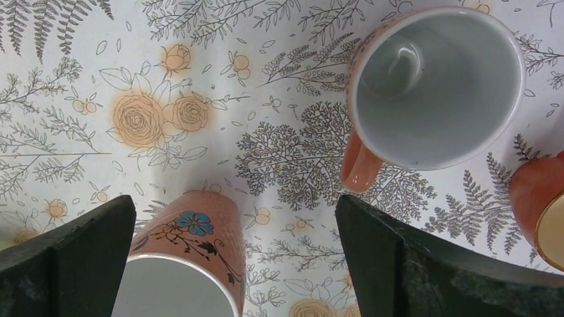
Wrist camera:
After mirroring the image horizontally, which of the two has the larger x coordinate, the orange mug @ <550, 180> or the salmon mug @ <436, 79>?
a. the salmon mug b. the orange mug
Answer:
a. the salmon mug
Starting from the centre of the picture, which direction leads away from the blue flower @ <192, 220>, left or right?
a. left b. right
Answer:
b. right
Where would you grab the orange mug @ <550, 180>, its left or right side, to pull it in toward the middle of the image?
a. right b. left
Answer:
b. left
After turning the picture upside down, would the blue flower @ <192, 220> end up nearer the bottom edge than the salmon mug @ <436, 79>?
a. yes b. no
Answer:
b. no
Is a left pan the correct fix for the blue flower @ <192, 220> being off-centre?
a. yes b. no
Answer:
a. yes
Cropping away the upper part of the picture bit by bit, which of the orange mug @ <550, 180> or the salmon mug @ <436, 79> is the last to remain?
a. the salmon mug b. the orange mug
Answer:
b. the orange mug
